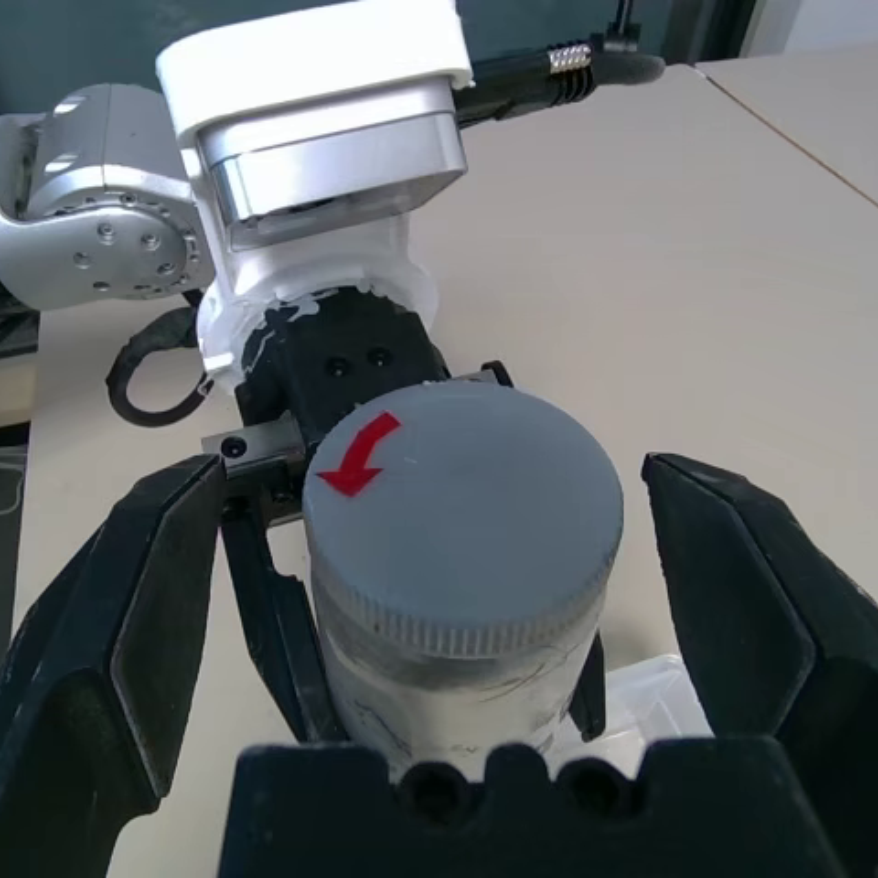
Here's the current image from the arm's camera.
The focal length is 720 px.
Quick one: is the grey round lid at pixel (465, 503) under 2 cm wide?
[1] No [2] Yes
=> [1]
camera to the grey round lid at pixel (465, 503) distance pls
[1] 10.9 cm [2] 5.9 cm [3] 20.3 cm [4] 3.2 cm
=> [1]
